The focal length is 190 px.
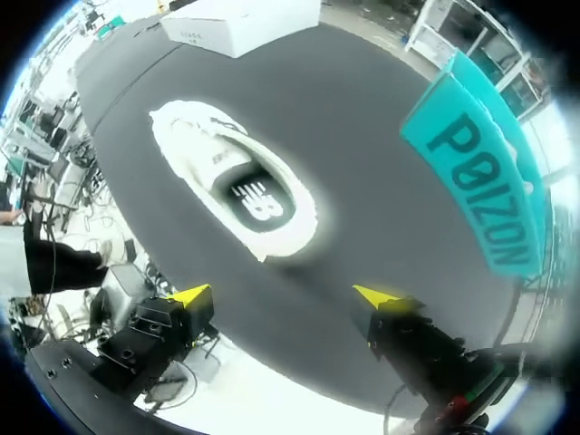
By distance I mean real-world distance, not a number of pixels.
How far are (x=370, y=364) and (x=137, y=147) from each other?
544mm

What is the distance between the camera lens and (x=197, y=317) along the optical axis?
8.9 centimetres

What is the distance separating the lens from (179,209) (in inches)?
9.55

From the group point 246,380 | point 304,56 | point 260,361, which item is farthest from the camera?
point 246,380

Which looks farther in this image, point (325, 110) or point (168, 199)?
point (325, 110)

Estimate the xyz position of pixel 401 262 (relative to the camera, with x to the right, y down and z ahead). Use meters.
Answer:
(0.169, 0.063, 0.233)

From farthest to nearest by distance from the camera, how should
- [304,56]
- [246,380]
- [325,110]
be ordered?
1. [246,380]
2. [304,56]
3. [325,110]

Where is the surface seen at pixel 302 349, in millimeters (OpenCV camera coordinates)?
(25, 179, 217)

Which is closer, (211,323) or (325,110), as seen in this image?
(211,323)

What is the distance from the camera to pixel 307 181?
24.8cm

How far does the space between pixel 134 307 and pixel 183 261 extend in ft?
2.857

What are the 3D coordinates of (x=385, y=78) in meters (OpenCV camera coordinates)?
(0.217, -0.300, 0.284)

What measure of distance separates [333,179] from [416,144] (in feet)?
0.567

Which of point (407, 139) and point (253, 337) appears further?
point (407, 139)

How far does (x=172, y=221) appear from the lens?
0.789 feet

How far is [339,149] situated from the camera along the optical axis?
25.5 centimetres

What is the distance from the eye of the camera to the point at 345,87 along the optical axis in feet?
0.900

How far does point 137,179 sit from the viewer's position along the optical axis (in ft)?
0.821

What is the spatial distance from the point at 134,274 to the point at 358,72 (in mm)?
1258

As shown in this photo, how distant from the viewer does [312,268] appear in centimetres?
23.2

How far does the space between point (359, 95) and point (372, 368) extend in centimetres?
46.1

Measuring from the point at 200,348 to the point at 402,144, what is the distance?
3.623 ft

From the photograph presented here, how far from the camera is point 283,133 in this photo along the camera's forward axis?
0.258 m
